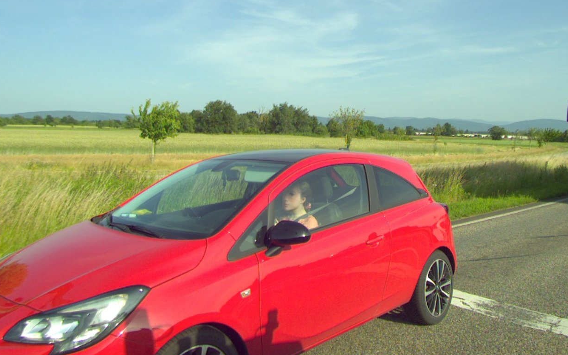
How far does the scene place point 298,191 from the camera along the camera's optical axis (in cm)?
350

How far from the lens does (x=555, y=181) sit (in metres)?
19.3

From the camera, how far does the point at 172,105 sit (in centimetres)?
2994

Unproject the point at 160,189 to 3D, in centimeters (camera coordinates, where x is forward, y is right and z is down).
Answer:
(362, -99, 9)

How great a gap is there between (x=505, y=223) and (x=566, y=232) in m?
1.24

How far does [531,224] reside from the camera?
30.6 ft

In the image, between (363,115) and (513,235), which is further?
(363,115)

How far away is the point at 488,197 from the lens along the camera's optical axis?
561 inches

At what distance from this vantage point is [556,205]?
12.1 meters

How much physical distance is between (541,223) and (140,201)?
8694mm

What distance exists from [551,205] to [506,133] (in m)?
67.0

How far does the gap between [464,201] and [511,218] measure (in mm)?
3235

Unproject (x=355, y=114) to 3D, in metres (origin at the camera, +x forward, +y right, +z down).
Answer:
(37.96, 5.82, -5.07)

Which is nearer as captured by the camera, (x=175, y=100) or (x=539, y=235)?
(x=539, y=235)

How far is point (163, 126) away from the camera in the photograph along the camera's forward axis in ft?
97.6

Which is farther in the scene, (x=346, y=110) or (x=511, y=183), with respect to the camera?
(x=346, y=110)

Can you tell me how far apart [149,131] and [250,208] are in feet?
84.9

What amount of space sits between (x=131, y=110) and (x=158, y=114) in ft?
5.52

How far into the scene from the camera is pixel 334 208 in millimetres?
4675

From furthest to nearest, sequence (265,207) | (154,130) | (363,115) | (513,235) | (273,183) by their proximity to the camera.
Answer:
(363,115) > (154,130) > (513,235) > (265,207) > (273,183)

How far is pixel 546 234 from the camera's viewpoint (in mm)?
8018

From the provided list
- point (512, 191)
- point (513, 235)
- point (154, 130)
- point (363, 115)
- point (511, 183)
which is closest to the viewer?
point (513, 235)

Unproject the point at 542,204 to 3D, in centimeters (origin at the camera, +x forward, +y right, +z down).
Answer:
(1238, 678, 66)
